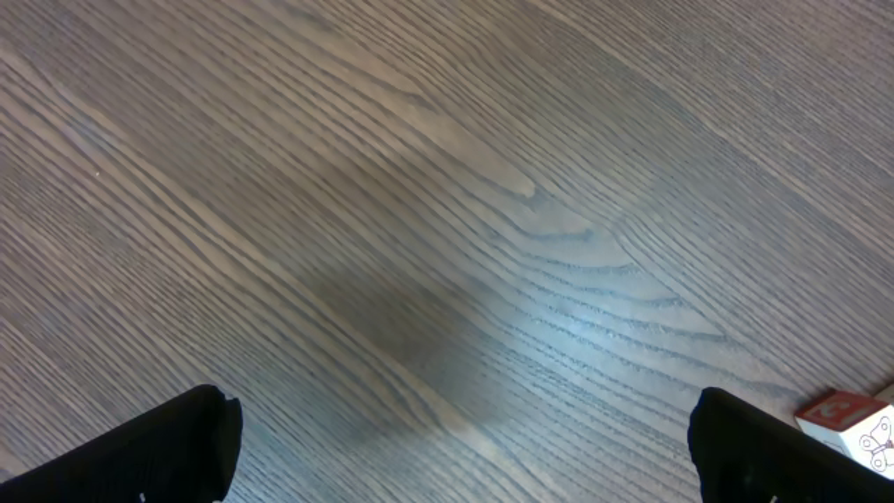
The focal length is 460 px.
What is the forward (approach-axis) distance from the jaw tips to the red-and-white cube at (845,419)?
Around 9.4 centimetres.

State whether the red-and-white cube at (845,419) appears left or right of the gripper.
Right.

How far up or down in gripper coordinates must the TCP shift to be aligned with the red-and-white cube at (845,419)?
10.1 centimetres down.

